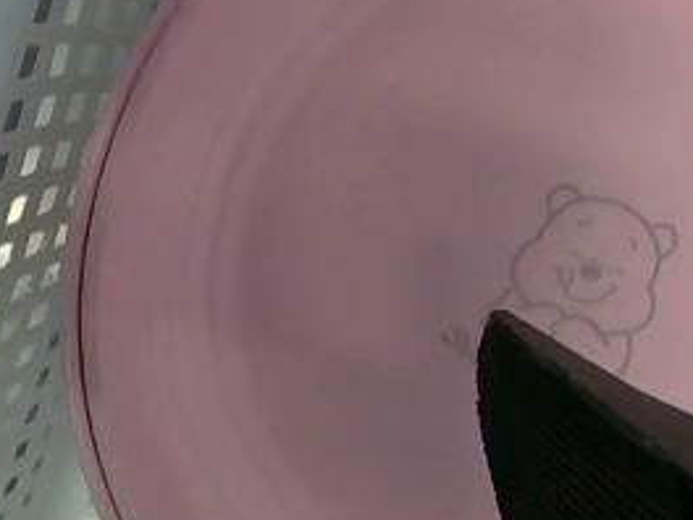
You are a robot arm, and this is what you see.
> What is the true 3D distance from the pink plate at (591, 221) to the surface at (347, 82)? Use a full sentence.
Between the pink plate at (591, 221) and the surface at (347, 82), the distance is 2.2 inches.
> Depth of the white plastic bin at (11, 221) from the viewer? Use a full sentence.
As far as I can tell, the white plastic bin at (11, 221) is 7.8 inches from the camera.
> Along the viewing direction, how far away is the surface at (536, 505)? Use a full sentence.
The surface at (536, 505) appears at a camera distance of 4.9 inches.
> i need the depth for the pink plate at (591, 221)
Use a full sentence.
The pink plate at (591, 221) is at a depth of 8.3 inches.
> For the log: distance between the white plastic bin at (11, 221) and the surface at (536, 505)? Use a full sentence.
The surface at (536, 505) lies at a distance from the white plastic bin at (11, 221) of about 4.7 inches.
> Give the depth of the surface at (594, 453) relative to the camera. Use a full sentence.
The estimated depth of the surface at (594, 453) from the camera is 4.2 inches.
